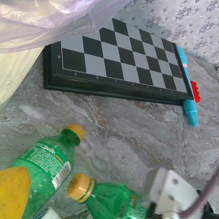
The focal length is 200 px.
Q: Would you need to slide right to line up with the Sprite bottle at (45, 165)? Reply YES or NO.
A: NO
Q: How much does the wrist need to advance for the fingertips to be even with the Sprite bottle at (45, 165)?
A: 9.9 centimetres
